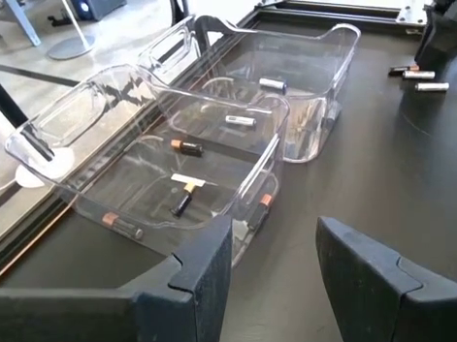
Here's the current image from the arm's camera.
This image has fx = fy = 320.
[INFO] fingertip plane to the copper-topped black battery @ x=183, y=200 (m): 0.24
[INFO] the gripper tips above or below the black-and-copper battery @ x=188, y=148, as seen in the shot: below
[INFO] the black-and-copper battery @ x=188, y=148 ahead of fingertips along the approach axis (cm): 31
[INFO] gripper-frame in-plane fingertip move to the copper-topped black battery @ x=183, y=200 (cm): left: 8; down: 9
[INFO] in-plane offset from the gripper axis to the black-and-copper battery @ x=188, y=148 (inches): left: 3; down: 2
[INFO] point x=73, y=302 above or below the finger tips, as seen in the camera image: below
